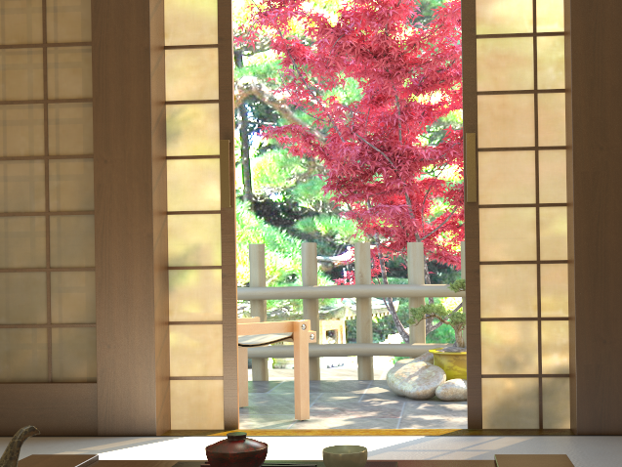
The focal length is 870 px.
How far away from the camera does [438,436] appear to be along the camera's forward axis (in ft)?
11.6

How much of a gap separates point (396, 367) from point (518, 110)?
7.81 feet

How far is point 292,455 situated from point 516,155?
1620 millimetres

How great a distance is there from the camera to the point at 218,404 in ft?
12.9

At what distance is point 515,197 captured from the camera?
3.77 m

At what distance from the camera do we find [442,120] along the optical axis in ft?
32.9

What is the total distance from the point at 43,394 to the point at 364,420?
5.45ft

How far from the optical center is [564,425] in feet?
12.1

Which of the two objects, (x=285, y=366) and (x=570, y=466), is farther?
(x=285, y=366)

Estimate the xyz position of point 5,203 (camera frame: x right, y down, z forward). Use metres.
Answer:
(-1.36, -0.13, 4.00)

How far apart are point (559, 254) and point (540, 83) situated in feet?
2.48

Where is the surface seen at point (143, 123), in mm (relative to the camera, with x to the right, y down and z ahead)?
(-719, -471, 3825)

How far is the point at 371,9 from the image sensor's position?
6.30 meters

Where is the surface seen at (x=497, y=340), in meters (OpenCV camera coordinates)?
(0.82, 0.47, 3.75)

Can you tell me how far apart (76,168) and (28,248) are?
1.37 feet

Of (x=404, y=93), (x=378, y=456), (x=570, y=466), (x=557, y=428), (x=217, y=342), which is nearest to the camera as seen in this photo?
(x=570, y=466)

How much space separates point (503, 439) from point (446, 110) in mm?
4958

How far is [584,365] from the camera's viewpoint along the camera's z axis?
3.50m

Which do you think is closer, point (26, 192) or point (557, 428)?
point (557, 428)

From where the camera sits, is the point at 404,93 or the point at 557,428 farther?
the point at 404,93

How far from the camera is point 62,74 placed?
3.99 meters

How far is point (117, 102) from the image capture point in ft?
12.6

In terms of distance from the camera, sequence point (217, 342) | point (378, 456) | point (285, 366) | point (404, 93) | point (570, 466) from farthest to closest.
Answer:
point (285, 366) → point (404, 93) → point (217, 342) → point (378, 456) → point (570, 466)
